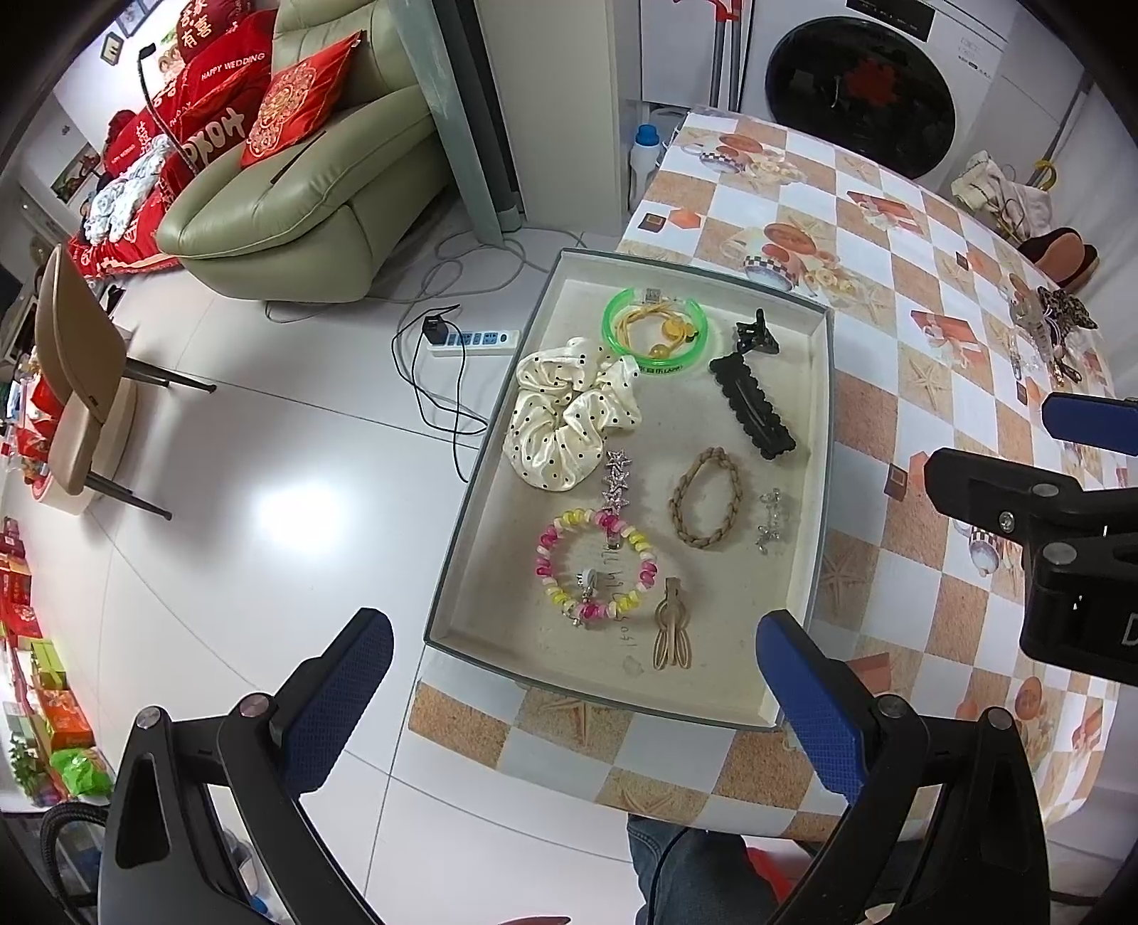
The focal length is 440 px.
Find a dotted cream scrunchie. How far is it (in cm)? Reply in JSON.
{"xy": [575, 396], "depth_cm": 28.3}
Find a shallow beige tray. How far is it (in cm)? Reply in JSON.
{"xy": [496, 617], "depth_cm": 26.6}
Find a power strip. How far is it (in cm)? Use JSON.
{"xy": [480, 341], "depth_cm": 97.9}
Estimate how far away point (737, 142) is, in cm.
38.5
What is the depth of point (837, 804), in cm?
20.6
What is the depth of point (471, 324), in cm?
102.7
